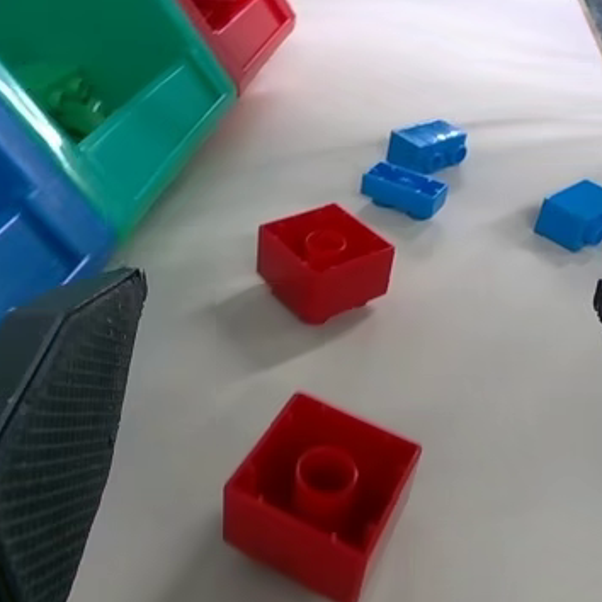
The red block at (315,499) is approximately 3.3 cm in width.
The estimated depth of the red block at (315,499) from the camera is 13.7 cm.
